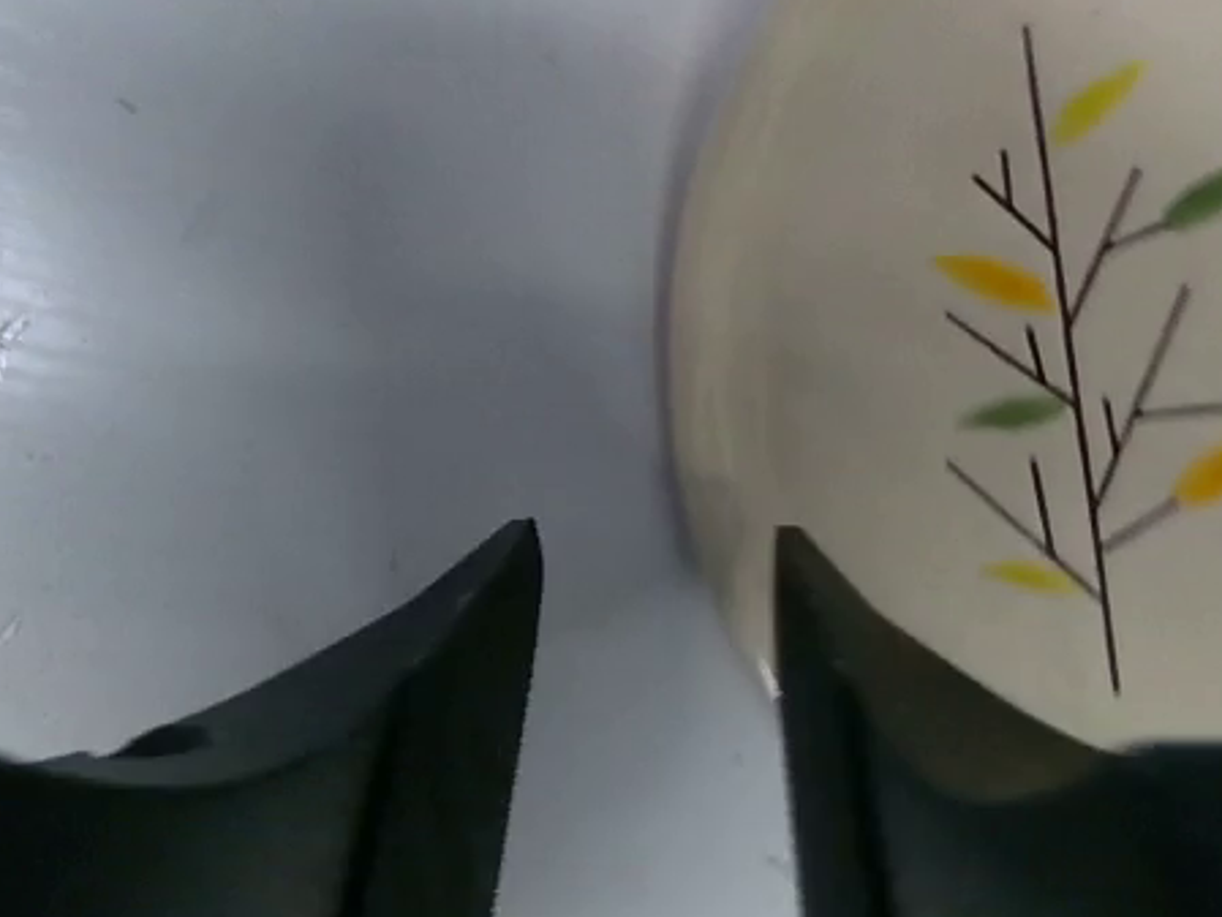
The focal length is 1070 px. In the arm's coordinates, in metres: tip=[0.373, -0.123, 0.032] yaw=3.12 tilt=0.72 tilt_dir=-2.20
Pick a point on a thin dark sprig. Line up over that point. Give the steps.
Thin dark sprig: at (1076, 382)
Spot straight below the gripper: (606, 500)
Error right in the picture ≈ 0.072 m
Error up in the picture ≈ 0.017 m
Picture right, in the arm's axes = (cos(yaw), sin(yaw)) = (cos(3.12), sin(3.12)) = (-1.000, 0.022)
Picture up, in the arm's axes = (-sin(yaw), cos(yaw)) = (-0.022, -1.000)
Move = error right * picture right + error up * picture up = 0.072 * (-1.000, 0.022) + 0.017 * (-0.022, -1.000) = (-0.072, -0.015) m
New position = tip + move = (0.373, -0.123) + (-0.072, -0.015) = (0.301, -0.138) m
Length of the move = sqrt((-0.072)^2 + (-0.015)^2) = 0.074 m
Lined up before moving (within 0.02 m)? 0.074 >= 0.02, so no
